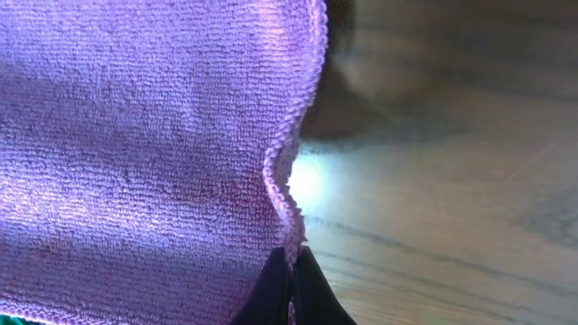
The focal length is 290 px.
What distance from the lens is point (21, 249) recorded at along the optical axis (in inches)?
5.13

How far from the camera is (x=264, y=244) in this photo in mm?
108

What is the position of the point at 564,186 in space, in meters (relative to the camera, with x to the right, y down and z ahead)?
(0.097, 0.009, 0.102)

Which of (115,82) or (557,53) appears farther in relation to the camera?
(115,82)

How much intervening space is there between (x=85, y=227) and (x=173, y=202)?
0.05m

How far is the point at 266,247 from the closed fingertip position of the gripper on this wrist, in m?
0.01

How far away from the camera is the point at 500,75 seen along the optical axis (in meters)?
0.09

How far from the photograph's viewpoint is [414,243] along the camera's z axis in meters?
0.13

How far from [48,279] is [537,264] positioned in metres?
0.20

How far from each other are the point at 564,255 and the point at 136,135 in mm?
177

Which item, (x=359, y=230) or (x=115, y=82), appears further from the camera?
(x=359, y=230)

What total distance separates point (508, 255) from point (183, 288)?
134mm

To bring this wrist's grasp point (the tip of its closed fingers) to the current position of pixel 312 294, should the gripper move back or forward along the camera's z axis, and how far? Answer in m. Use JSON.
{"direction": "back", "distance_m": 0.030}

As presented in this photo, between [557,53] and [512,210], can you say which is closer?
[557,53]

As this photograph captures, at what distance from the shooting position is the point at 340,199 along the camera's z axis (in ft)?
0.42

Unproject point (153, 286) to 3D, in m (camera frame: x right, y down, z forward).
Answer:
(-0.053, 0.050, 0.115)

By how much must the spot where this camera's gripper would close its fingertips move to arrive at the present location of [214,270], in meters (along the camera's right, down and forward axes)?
(-0.028, 0.008, 0.019)

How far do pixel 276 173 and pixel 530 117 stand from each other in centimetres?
8.5

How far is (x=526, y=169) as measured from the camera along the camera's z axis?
0.333 feet

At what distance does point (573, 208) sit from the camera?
10.5 centimetres

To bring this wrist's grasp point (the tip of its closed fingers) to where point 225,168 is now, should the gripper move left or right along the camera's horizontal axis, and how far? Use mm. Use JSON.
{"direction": "left", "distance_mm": 23}

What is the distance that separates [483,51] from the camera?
0.09 metres

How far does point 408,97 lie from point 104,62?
0.11 m

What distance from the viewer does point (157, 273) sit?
11.8cm

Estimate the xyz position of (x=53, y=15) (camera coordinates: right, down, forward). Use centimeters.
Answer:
(-8.8, -5.5, 11.0)
